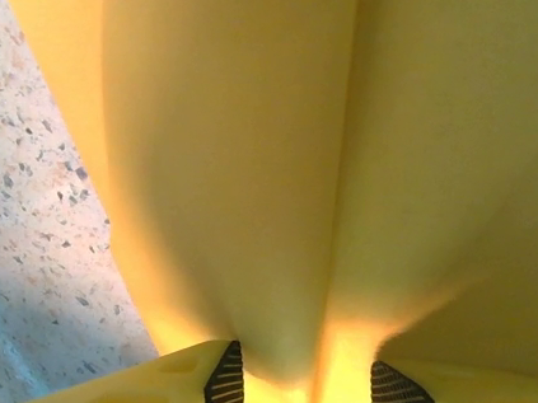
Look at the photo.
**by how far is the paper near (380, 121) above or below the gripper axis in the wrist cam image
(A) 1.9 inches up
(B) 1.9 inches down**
A

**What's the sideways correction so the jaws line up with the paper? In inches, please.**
0.3 inches to the right

